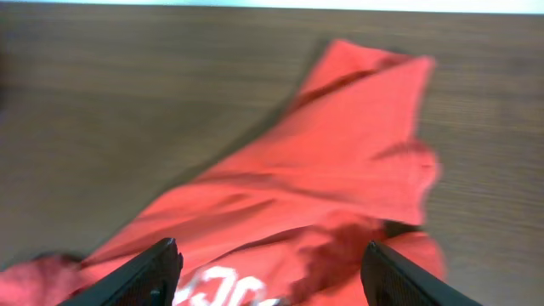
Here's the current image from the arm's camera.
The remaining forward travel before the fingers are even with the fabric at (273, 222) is 0.152m.
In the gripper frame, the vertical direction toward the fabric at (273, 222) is down.
